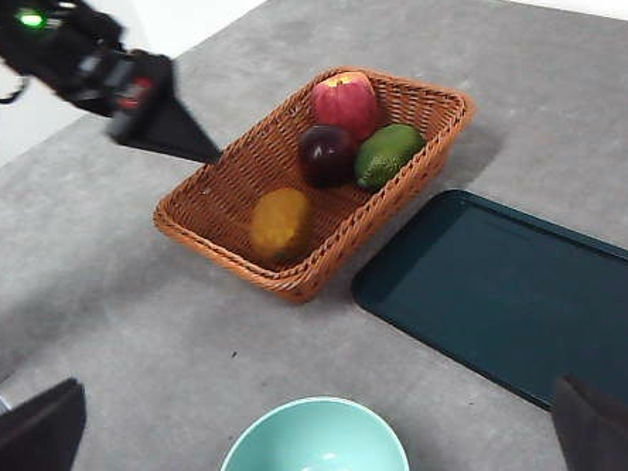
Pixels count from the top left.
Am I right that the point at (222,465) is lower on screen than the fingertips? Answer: yes
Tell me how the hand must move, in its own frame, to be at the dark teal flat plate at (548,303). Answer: right 18.2 centimeters; down 15.5 centimeters; forward 35.1 centimeters
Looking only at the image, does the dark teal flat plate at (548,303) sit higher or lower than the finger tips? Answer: higher
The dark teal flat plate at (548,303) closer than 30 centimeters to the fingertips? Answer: no
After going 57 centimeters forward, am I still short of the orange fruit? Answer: no
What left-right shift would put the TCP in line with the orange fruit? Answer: left 3.4 centimeters
